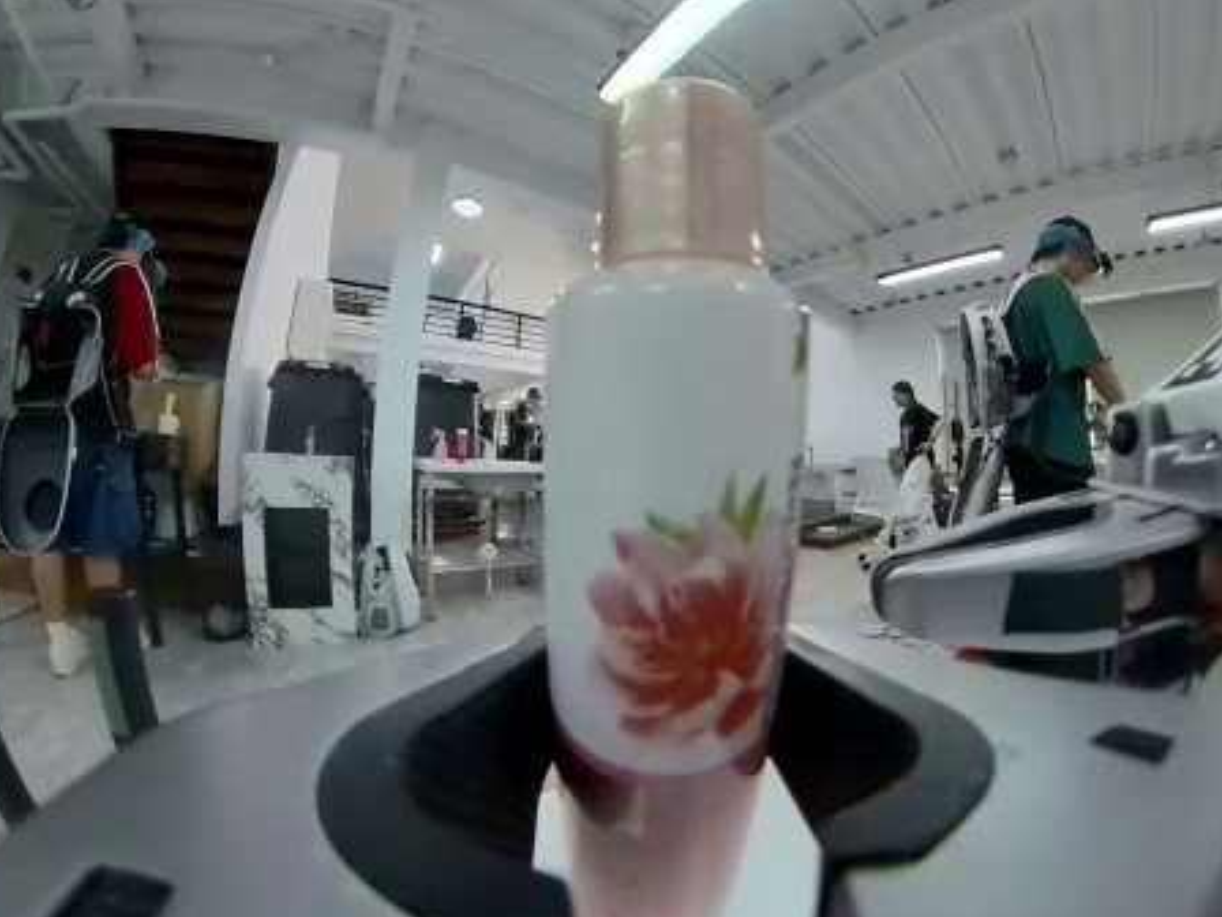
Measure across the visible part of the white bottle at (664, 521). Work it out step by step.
Real span ~ 4.1 cm
Edges: (547, 520), (798, 524)
Span in the image = sqrt((798 - 547)**2 + (524 - 520)**2) = 251 px
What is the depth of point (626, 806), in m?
0.06
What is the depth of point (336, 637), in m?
1.44
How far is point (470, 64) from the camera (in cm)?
172.3
